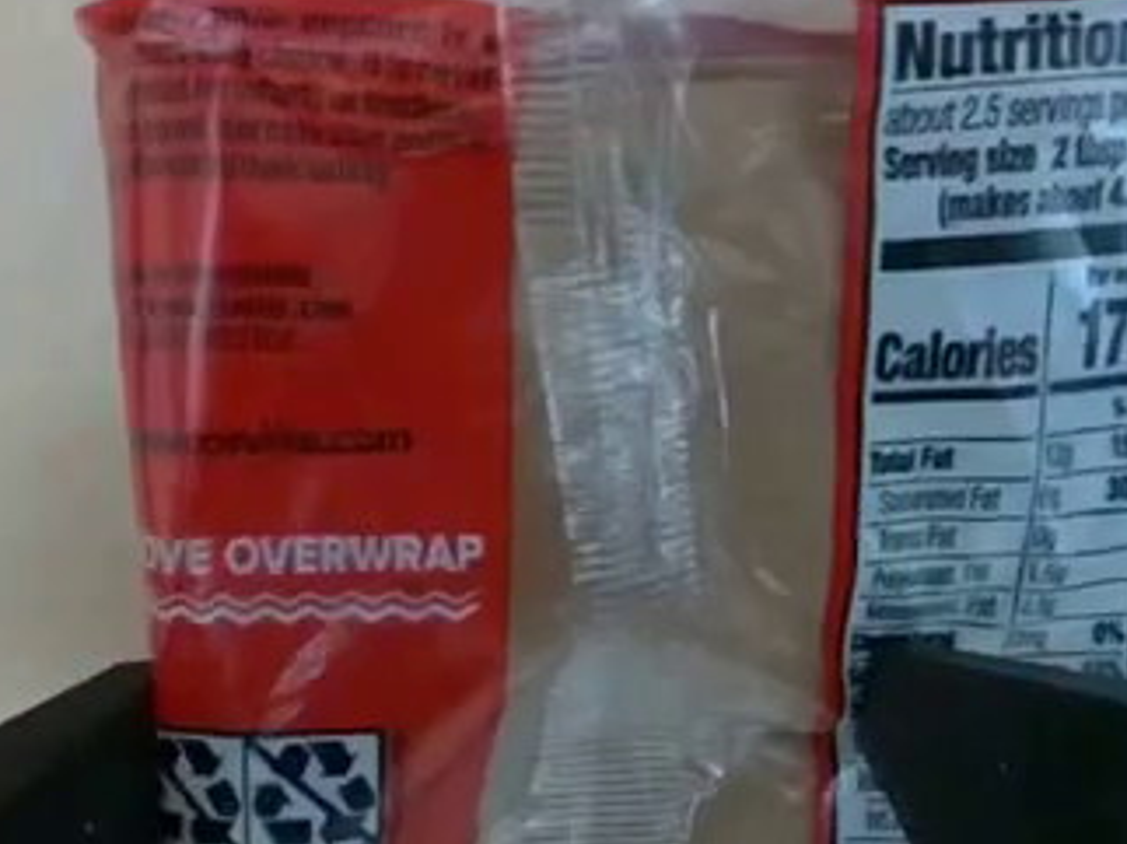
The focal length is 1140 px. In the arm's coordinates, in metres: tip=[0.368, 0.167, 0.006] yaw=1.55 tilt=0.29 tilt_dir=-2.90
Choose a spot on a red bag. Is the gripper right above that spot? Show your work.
Red bag: at (656, 499)
Going straight down, the gripper lands at: (523, 707)
Offset right in the picture ≈ 0.013 m
Offset up in the picture ≈ 0.020 m
Picture right, in the arm's axes = (cos(yaw), sin(yaw)) = (cos(1.55), sin(1.55)) = (0.021, 1.000)
Picture up, in the arm's axes = (-sin(yaw), cos(yaw)) = (-1.000, 0.021)
Move = offset right × picture right + offset up × picture up = 0.013 × (0.021, 1.000) + 0.020 × (-1.000, 0.021) = (-0.020, 0.013) m
Goal = tip + move = (0.368, 0.167) + (-0.020, 0.013) = (0.348, 0.180) m
Length of the move = √((-0.020)² + 0.013²) = 0.024 m
Lined up (within 0.02 m)? 0.024 ≥ 0.02, so no
